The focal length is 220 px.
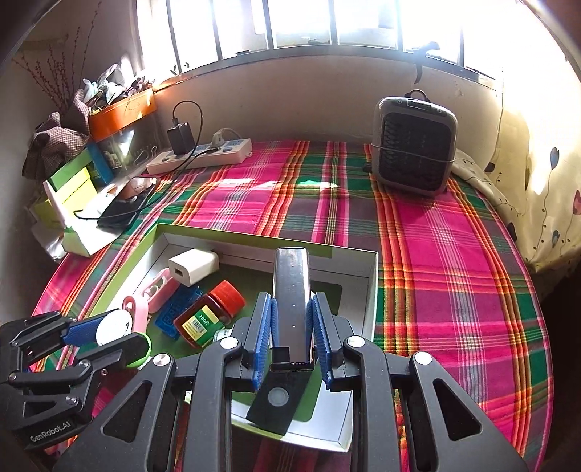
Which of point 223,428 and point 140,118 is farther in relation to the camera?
point 140,118

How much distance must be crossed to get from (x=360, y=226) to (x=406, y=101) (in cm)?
17.7

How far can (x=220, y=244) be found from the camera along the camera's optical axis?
220 mm

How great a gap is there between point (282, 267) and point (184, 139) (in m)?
0.424

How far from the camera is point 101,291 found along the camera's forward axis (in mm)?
211

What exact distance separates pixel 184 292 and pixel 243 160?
307 mm

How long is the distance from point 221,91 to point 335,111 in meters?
0.288

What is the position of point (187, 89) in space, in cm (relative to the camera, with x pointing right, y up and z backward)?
(-27.8, 41.9, -45.6)

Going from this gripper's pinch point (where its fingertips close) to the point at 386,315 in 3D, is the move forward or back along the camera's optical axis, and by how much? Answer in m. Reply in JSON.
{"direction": "forward", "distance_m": 0.040}

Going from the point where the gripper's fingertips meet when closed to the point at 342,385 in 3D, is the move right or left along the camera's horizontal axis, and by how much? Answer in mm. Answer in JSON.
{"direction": "right", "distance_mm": 18}

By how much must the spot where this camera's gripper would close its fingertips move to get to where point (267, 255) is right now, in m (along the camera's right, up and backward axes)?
(-0.021, 0.025, -0.079)

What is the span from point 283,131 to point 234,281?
40.9 centimetres

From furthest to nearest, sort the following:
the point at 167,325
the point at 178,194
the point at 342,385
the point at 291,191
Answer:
the point at 178,194 → the point at 291,191 → the point at 167,325 → the point at 342,385

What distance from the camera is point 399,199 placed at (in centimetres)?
27.7

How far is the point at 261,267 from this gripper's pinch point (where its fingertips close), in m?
0.090

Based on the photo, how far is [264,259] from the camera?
8.32 inches

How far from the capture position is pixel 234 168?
0.380m

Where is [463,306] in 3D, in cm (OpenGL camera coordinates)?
(16.6, -6.0, -15.8)

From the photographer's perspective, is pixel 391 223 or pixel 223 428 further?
pixel 391 223

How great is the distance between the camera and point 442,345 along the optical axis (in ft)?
0.455

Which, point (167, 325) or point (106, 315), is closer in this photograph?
point (106, 315)

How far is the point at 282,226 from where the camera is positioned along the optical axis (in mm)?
261

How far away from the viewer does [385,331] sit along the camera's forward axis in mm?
159

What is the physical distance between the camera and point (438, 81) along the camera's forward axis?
287 mm

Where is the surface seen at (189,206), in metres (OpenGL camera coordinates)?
(-0.150, 0.056, -0.310)

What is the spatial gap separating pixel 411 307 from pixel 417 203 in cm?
16.5

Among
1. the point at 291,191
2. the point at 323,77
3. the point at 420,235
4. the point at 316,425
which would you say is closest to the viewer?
the point at 316,425
